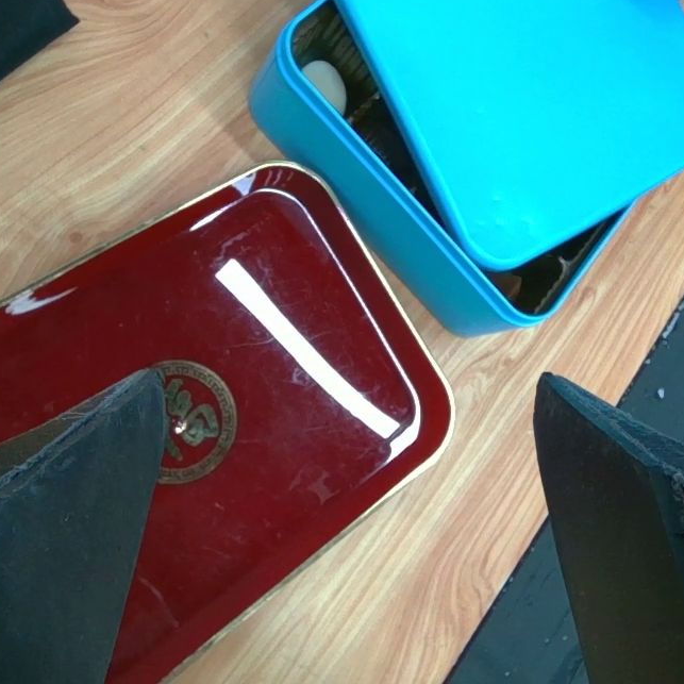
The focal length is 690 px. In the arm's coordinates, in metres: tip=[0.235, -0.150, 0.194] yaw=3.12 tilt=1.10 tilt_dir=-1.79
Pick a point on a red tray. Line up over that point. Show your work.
Red tray: at (236, 299)
Spot straight below the gripper: (207, 416)
Gap right in the picture ≈ 0.011 m
Gap up in the picture ≈ 0.056 m
Picture right, in the arm's axes = (cos(yaw), sin(yaw)) = (cos(3.12), sin(3.12)) = (-1.000, 0.022)
Picture up, in the arm's axes = (-sin(yaw), cos(yaw)) = (-0.022, -1.000)
Move = gap right × picture right + gap up × picture up = 0.011 × (-1.000, 0.022) + 0.056 × (-0.022, -1.000) = (-0.012, -0.056) m
Goal = tip + move = (0.235, -0.150) + (-0.012, -0.056) = (0.223, -0.206) m
Distance to move = √((-0.012)² + (-0.056)²) = 0.057 m
Lined up before moving (within 0.02 m)? 0.057 ≥ 0.02, so no
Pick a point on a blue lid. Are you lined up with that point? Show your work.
Blue lid: at (534, 52)
Spot straight below the gripper: (207, 416)
Gap right in the picture ≈ 0.137 m
Gap up in the picture ≈ 0.177 m
Picture right, in the arm's axes = (cos(yaw), sin(yaw)) = (cos(3.12), sin(3.12)) = (-1.000, 0.022)
Picture up, in the arm's axes = (-sin(yaw), cos(yaw)) = (-0.022, -1.000)
Move = gap right × picture right + gap up × picture up = 0.137 × (-1.000, 0.022) + 0.177 × (-0.022, -1.000) = (-0.141, -0.174) m
Goal = tip + move = (0.235, -0.150) + (-0.141, -0.174) = (0.094, -0.324) m
Distance to move = √((-0.141)² + (-0.174)²) = 0.224 m
Lined up (within 0.02 m)? 0.224 ≥ 0.02, so no
